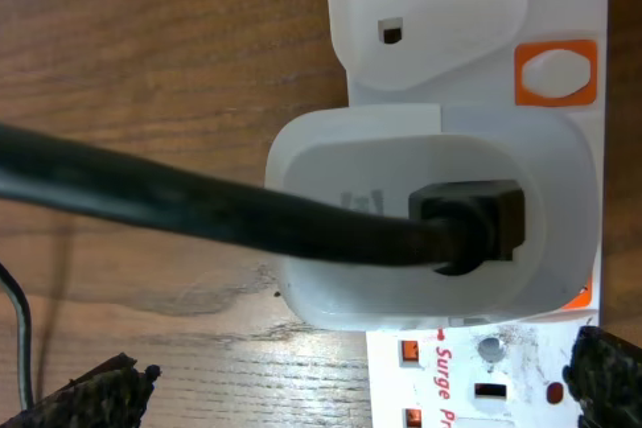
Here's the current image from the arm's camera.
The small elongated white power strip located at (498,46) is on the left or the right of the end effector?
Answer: right
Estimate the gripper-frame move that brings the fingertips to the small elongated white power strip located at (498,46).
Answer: 38 mm to the right; 67 mm up; 39 mm forward
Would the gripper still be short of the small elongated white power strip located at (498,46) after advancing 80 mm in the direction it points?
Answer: no
